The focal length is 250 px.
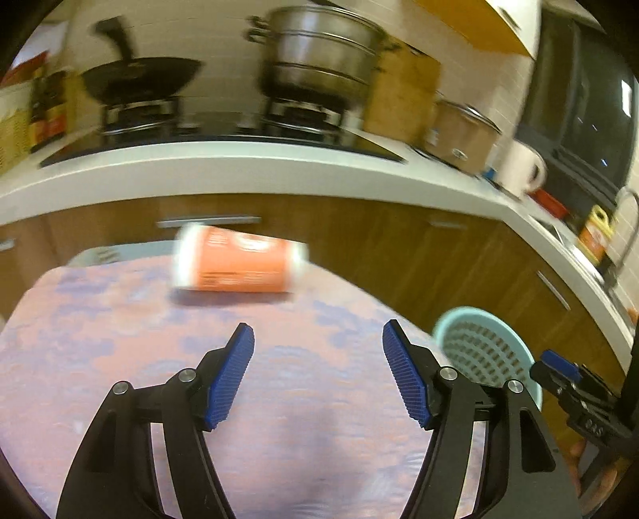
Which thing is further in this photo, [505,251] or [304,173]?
[505,251]

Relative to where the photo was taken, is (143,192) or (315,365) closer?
(315,365)

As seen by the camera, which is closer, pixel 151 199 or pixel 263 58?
pixel 151 199

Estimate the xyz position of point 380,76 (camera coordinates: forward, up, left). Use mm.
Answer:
(707, 713, -231)

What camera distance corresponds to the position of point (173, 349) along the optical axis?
7.00 inches

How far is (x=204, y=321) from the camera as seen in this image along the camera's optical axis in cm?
20.8

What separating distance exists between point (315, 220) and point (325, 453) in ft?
1.070

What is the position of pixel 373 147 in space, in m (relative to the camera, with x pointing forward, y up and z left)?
(0.481, 0.256, -0.118)

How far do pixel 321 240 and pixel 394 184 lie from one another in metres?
0.158

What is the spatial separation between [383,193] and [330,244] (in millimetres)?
130

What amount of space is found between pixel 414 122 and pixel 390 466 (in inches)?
43.75

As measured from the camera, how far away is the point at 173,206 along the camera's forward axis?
0.286 meters

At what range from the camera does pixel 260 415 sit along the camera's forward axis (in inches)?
6.29

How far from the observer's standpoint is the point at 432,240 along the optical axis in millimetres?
539

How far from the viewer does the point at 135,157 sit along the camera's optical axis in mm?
226

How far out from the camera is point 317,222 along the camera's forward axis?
0.397 m

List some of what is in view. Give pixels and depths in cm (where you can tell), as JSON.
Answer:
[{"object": "kitchen counter", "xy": [239, 164], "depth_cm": 27.6}, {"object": "wok", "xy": [139, 78]}, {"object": "steel steamer pot", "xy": [315, 52]}, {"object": "bin", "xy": [485, 352], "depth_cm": 41.7}]

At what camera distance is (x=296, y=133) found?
0.429m
